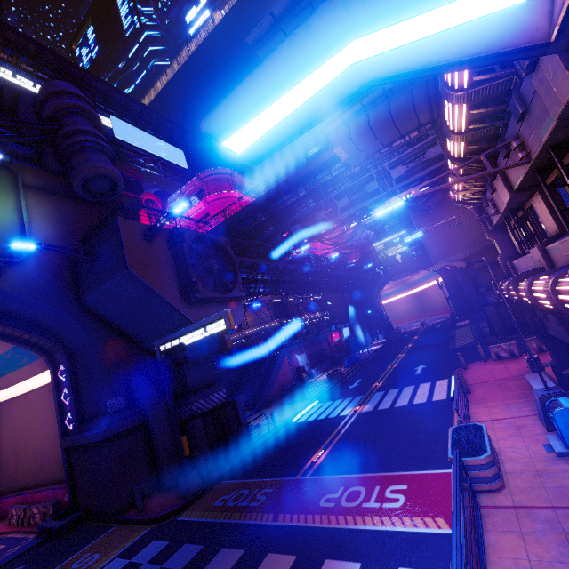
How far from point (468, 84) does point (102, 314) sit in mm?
18244

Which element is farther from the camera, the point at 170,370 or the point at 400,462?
the point at 170,370

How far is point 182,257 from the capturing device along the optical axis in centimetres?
1527

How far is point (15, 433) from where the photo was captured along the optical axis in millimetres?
20438

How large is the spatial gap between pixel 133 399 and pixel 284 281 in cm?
1576

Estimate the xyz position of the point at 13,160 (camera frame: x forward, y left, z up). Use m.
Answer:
(15.84, 15.07, 6.90)

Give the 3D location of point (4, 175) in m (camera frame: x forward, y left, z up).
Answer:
(14.45, 14.25, 5.53)

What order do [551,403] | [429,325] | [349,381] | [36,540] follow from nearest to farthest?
[551,403] < [36,540] < [349,381] < [429,325]

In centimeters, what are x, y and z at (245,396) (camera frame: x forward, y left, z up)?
(3081, 419, -1208)

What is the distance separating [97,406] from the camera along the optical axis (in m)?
15.2

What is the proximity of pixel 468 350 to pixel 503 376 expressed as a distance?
399 inches

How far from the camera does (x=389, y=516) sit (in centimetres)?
779

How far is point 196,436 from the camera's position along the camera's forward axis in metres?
15.2

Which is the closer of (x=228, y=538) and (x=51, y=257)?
(x=228, y=538)

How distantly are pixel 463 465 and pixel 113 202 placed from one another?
2290cm

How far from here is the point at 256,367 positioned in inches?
1361

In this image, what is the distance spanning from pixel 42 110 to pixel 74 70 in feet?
95.3

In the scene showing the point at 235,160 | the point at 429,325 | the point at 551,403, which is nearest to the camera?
the point at 551,403

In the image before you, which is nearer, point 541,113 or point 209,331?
point 541,113

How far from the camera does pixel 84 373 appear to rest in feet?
52.5

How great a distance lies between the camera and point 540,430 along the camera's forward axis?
9102mm

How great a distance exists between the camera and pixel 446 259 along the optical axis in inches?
1048

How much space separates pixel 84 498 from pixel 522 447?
65.3 feet
